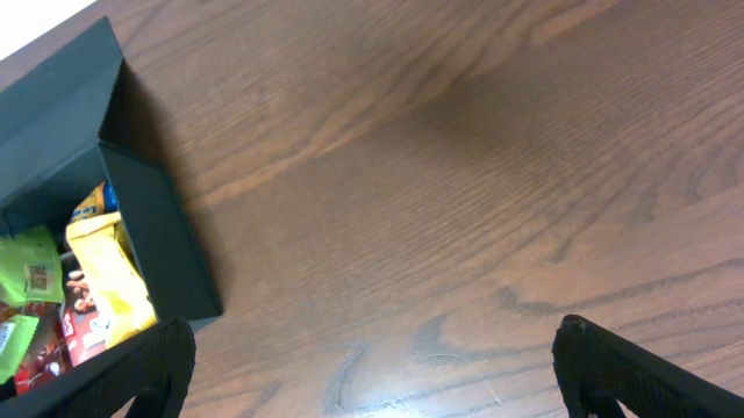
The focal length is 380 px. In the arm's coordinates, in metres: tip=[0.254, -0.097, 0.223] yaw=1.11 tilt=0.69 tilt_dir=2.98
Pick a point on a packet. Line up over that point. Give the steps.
Packet: at (29, 257)
Where the gripper would land: (434, 309)
Gap right in the picture ≈ -0.346 m
Gap up in the picture ≈ 0.043 m
Picture right, in the arm's axes = (cos(yaw), sin(yaw)) = (cos(1.11), sin(1.11)) = (0.445, 0.896)
Picture up, in the arm's axes = (-sin(yaw), cos(yaw)) = (-0.896, 0.445)
Move = gap right × picture right + gap up × picture up = -0.346 × (0.445, 0.896) + 0.043 × (-0.896, 0.445) = (-0.192, -0.291) m
New position = tip + move = (0.254, -0.097) + (-0.192, -0.291) = (0.062, -0.388) m
Distance to move = √((-0.192)² + (-0.291)²) = 0.349 m
Lined up before moving (within 0.02 m)? 0.349 ≥ 0.02, so no
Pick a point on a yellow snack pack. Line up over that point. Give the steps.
Yellow snack pack: at (97, 237)
Where the gripper would land: (434, 309)
Gap right in the picture ≈ -0.278 m
Gap up in the picture ≈ 0.058 m
Picture right, in the arm's axes = (cos(yaw), sin(yaw)) = (cos(1.11), sin(1.11)) = (0.445, 0.896)
Picture up, in the arm's axes = (-sin(yaw), cos(yaw)) = (-0.896, 0.445)
Move = gap right × picture right + gap up × picture up = -0.278 × (0.445, 0.896) + 0.058 × (-0.896, 0.445) = (-0.176, -0.223) m
New position = tip + move = (0.254, -0.097) + (-0.176, -0.223) = (0.078, -0.320) m
Distance to move = √((-0.176)² + (-0.223)²) = 0.284 m
Lined up before moving (within 0.02 m)? 0.284 ≥ 0.02, so no
